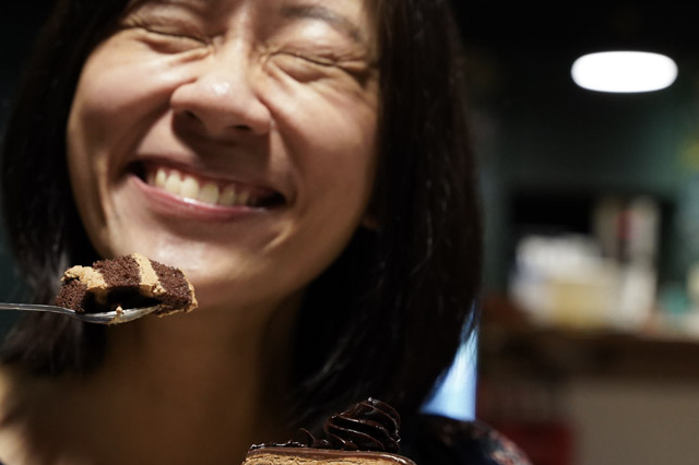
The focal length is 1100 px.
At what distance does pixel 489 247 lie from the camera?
10.6 metres

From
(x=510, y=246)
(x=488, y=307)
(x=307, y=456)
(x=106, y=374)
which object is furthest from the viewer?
(x=510, y=246)

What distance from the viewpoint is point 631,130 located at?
1101 centimetres

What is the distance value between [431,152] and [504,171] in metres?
9.22

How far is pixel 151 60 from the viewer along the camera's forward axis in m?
1.38

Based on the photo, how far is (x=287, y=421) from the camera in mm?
1548

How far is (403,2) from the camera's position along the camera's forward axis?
5.03 feet

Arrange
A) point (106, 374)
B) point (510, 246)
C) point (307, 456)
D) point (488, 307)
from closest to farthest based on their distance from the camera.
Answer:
1. point (307, 456)
2. point (106, 374)
3. point (488, 307)
4. point (510, 246)

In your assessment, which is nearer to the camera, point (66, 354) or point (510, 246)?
point (66, 354)

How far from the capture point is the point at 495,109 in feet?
34.6

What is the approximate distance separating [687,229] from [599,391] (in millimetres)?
4944

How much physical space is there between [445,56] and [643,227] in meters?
9.75

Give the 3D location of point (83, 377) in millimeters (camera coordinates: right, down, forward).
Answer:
(-386, 210, 1580)

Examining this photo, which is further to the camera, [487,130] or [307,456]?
[487,130]

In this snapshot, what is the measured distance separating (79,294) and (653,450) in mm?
5995

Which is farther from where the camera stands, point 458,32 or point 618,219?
point 618,219

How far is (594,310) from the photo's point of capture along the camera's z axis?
6889mm

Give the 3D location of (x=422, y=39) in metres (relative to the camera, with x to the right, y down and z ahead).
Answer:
(0.10, -0.27, 1.55)

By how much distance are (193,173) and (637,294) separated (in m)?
6.95

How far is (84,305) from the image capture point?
3.93ft

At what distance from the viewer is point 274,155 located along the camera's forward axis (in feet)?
4.45

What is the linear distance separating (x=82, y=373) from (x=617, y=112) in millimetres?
9947

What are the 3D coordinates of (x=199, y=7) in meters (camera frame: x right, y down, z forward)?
(-0.19, -0.29, 1.41)
